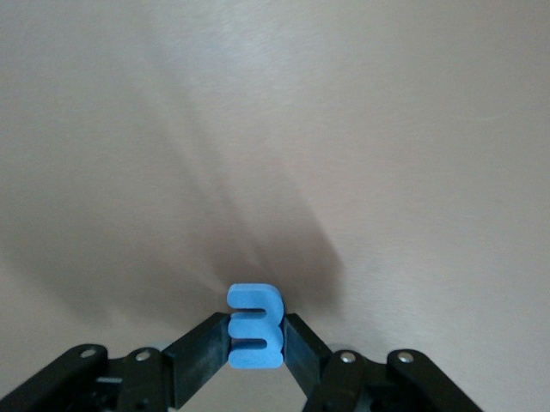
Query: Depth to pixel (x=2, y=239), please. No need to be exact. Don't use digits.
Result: Fifteen centimetres.
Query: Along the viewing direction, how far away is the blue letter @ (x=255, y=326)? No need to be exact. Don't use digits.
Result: Fourteen centimetres.
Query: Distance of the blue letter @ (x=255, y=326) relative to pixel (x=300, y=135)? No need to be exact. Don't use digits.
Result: Eight centimetres.
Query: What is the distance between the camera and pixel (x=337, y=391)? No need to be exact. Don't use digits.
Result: Nine centimetres.
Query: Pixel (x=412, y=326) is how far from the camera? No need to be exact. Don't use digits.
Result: Sixteen centimetres.
